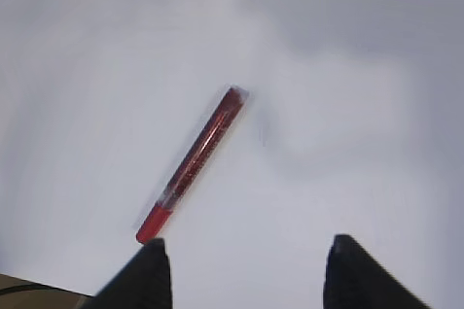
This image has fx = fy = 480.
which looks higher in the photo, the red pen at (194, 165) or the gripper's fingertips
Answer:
the red pen at (194, 165)
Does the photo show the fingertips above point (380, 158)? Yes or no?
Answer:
no
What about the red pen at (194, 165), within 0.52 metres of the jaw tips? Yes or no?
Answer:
yes
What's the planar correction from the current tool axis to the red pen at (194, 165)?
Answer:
left by 0.032 metres; down by 0.073 metres
